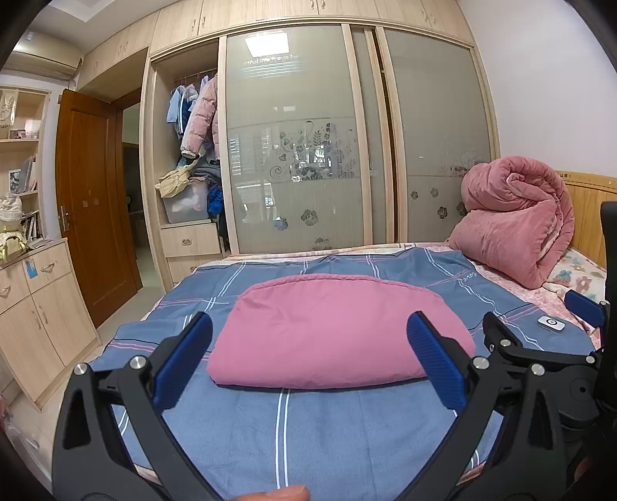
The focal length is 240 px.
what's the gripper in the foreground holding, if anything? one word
nothing
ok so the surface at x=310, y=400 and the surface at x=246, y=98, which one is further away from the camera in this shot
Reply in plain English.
It would be the surface at x=246, y=98.
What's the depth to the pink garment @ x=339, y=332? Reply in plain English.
Estimated at 457 millimeters.
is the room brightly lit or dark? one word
bright
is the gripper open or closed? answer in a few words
it's wide open
